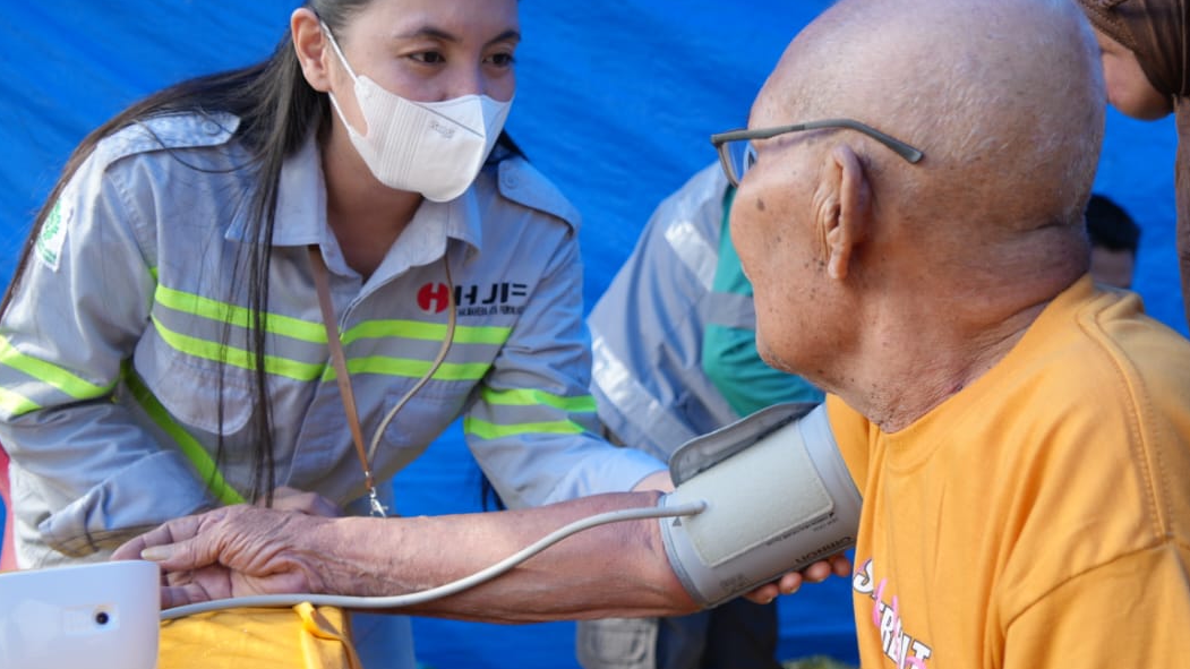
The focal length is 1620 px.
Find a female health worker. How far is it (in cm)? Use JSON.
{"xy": [309, 271], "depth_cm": 117.1}
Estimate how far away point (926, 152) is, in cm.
74.6
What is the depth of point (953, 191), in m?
0.747
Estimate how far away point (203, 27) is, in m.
1.747
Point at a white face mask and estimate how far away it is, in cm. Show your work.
Position in the image: (421, 136)
Edges: (328, 100), (485, 160)
Span in the image = √((485 - 328)² + (160 - 100)²) = 168 px
Real span ≈ 11.8 cm
Distance = focal length × real span / span in the image = 1620 × 11.8 / 168 = 113.8 cm
